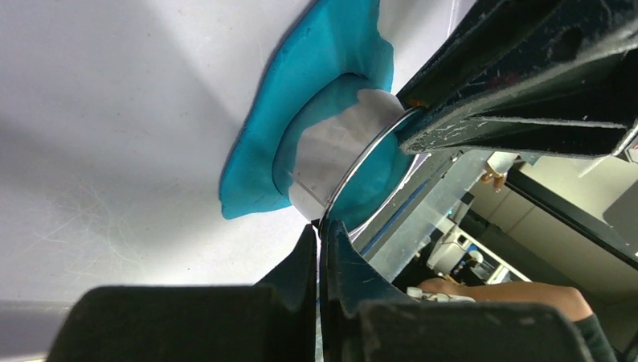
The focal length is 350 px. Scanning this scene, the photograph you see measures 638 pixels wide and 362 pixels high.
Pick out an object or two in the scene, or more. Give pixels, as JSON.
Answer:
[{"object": "metal ring cutter", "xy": [340, 144]}]

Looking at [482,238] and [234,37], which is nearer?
[234,37]

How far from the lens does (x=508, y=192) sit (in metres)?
4.027

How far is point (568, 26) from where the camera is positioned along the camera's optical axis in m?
0.086

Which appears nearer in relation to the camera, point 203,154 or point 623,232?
point 203,154

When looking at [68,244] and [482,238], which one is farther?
[482,238]

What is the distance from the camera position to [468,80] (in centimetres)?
11.9

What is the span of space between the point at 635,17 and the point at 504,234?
15.237ft

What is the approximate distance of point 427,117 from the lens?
132mm

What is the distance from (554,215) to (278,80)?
4.606 meters

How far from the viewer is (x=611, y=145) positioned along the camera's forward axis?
121 millimetres

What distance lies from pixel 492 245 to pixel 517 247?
12.31 inches

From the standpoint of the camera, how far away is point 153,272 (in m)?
0.131

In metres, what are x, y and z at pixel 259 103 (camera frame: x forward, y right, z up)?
(0.116, -0.020, 0.026)

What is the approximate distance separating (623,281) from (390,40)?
16.040 feet

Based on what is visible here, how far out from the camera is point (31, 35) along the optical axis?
62 mm

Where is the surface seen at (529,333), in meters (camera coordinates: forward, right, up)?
(0.031, 0.019, -0.014)

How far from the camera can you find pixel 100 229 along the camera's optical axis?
100 mm
